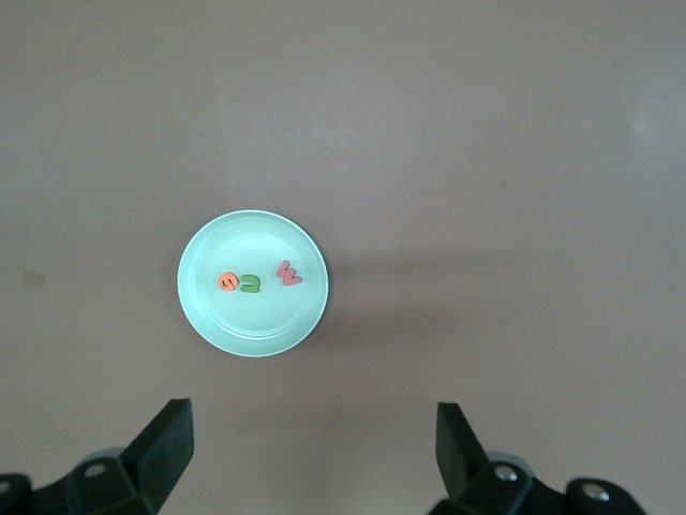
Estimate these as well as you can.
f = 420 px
With the gripper as reference, the blue plate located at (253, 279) sits to the left.
The gripper's remaining advance to be level with the blue plate is 40 centimeters.
